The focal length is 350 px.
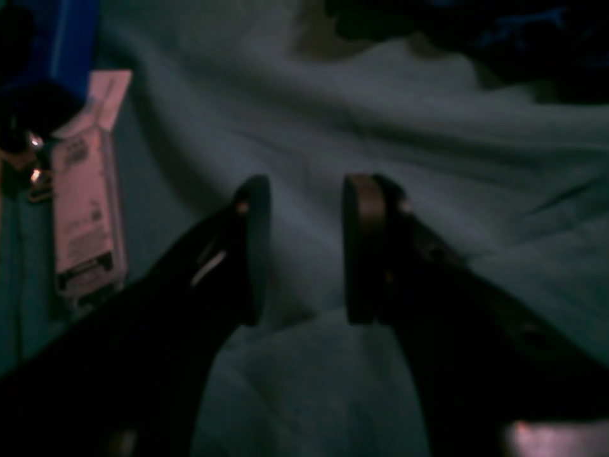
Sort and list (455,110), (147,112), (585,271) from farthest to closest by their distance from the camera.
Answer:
(147,112) > (455,110) > (585,271)

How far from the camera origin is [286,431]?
17.7 centimetres

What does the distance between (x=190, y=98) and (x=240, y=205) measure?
8.59 inches

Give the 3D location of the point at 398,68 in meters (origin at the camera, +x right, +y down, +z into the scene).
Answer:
(0.061, -0.103, 0.221)

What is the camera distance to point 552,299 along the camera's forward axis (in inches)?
6.13

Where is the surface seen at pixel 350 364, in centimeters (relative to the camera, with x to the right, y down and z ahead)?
(2.4, 7.0, 17.7)

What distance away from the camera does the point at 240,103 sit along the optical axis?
0.26 meters

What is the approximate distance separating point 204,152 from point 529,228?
0.692 ft

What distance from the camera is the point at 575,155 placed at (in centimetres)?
17.0

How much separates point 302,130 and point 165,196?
0.361 ft

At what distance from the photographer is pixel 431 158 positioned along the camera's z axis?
0.643 feet

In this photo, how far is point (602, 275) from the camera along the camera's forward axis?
152 mm

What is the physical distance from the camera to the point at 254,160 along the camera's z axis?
23.6cm

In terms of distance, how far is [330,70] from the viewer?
0.24 m

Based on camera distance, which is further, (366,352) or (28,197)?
(28,197)

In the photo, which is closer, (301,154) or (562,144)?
(562,144)

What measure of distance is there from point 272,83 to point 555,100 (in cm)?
17.9

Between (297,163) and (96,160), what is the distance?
158mm

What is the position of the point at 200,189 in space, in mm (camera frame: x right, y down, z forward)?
(-72, -27, 244)

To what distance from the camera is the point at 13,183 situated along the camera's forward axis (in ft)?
1.01

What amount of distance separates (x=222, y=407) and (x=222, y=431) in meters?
0.01

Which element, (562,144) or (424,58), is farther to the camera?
(424,58)

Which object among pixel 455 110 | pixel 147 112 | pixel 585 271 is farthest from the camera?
pixel 147 112
